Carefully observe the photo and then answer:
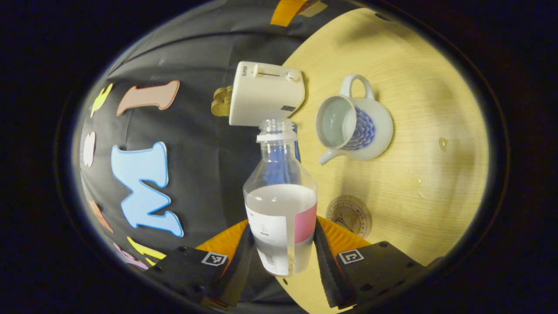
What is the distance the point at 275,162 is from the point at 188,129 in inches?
14.96

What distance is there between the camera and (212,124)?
1.217 feet

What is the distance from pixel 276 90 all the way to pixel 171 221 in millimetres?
546

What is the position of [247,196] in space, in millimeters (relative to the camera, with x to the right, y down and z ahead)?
(-23, 30, 95)

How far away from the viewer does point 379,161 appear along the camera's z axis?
169mm

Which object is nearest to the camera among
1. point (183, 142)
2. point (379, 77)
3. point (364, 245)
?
point (364, 245)

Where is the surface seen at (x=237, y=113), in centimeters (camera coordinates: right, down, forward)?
(-10.0, -12.2, 29.8)

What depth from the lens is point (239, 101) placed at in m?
0.256

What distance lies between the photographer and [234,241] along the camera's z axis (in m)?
0.086

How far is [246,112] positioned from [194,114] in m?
0.193

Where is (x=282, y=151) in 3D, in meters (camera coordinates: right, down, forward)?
(0.002, -0.007, 0.099)

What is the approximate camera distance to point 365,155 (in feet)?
0.479

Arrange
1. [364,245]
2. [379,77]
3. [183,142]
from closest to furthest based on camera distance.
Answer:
1. [364,245]
2. [379,77]
3. [183,142]

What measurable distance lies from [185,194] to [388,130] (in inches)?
19.76

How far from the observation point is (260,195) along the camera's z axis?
0.289 feet

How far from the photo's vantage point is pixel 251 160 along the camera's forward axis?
425 mm

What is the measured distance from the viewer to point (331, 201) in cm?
25.9

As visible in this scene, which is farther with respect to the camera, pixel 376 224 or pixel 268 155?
pixel 376 224

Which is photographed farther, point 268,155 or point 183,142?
point 183,142

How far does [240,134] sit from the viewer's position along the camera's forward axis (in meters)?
0.407

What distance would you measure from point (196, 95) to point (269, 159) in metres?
0.423

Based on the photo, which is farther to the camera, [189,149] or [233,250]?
[189,149]

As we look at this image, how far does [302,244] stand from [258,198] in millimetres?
61
